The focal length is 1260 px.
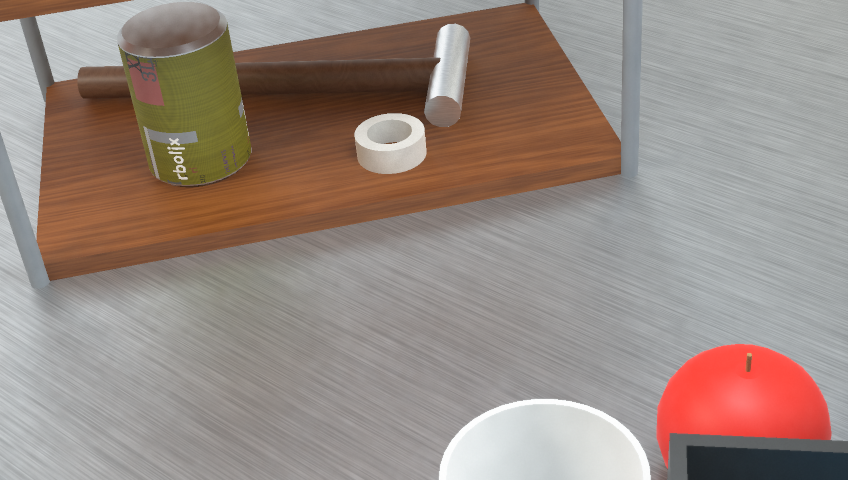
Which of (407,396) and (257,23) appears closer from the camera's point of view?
(407,396)

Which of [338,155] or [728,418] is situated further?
[338,155]

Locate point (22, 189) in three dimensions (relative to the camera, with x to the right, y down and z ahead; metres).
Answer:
(-0.295, -0.037, 0.928)

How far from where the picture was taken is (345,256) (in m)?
0.83

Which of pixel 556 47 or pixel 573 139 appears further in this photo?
pixel 556 47

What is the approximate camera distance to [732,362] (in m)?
0.61

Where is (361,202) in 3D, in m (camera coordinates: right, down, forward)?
(-0.042, -0.025, 0.855)

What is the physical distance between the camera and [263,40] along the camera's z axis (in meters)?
1.08

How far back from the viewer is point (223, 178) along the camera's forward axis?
2.901 ft

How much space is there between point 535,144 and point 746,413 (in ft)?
1.13

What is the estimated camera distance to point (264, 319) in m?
0.79

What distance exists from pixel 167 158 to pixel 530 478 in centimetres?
39.4

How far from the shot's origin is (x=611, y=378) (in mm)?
721

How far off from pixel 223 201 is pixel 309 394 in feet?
0.64

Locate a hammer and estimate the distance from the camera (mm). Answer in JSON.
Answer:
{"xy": [337, 77], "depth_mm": 956}

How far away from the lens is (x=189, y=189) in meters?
0.88

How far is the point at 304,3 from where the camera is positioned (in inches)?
44.70

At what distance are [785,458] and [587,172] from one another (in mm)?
390
